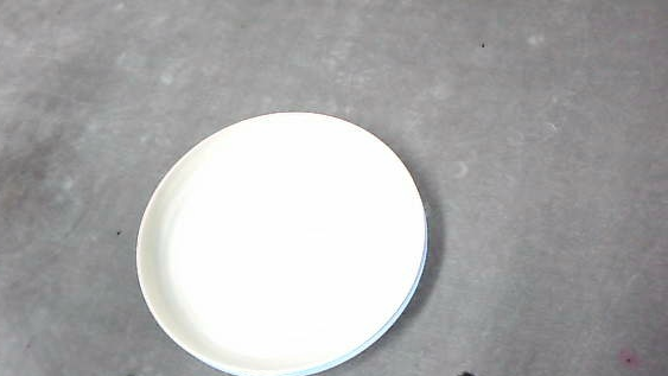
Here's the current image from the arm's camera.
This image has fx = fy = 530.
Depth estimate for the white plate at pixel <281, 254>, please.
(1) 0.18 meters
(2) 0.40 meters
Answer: (2)
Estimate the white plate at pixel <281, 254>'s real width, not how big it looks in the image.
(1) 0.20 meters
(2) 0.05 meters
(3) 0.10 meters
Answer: (1)
